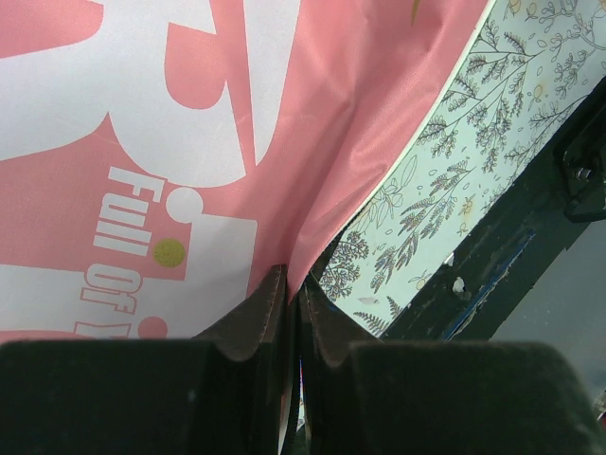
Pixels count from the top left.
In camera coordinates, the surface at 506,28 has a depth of 9.0 inches.
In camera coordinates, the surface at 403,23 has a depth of 4.8 inches.
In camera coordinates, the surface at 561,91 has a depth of 10.8 inches.
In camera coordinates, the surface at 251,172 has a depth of 5.4 inches.
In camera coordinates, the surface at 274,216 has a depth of 5.6 inches.
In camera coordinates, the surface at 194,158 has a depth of 5.2 inches.
